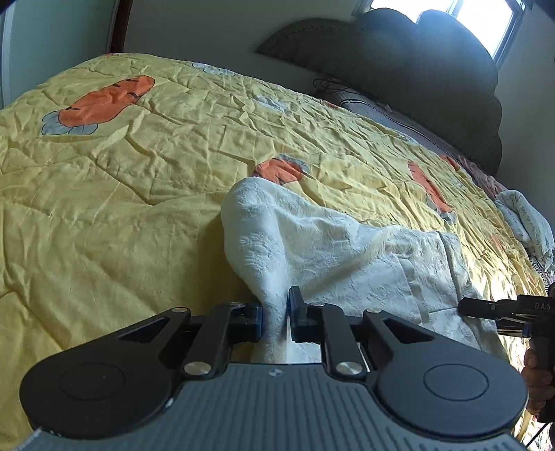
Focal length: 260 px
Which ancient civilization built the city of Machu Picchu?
The Inca
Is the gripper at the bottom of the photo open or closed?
It looks nearly closed, with its jaws close together.
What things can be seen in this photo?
A bed with a yellow patterned cover, a white garment, a dark headboard, a bright window, a black gripper and part of a hand at the right edge.
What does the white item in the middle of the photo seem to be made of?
It seems to be made of soft, textured fabric.
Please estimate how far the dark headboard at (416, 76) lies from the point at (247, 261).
Estimated: 154.1cm.
